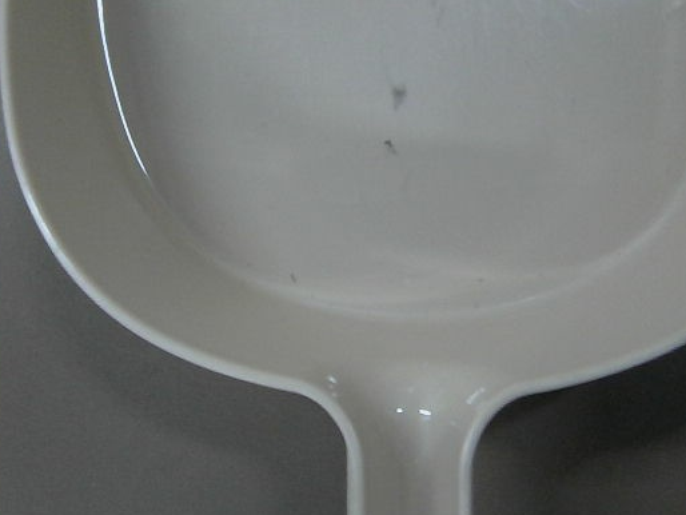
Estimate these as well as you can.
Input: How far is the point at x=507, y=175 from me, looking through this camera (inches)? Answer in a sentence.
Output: The point at x=507, y=175 is at a depth of 7.4 in.
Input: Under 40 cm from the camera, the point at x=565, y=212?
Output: yes
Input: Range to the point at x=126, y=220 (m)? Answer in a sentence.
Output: Looking through the camera, the point at x=126, y=220 is about 0.187 m away.
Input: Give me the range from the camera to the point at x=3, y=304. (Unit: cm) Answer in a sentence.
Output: From where the picture was taken, the point at x=3, y=304 is about 21.7 cm away.
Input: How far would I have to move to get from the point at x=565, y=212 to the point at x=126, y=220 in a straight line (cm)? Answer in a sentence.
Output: distance from the point at x=565, y=212 to the point at x=126, y=220 is roughly 13.2 cm
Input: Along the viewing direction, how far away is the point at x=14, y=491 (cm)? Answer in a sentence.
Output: From the lens, the point at x=14, y=491 is about 21.6 cm away.
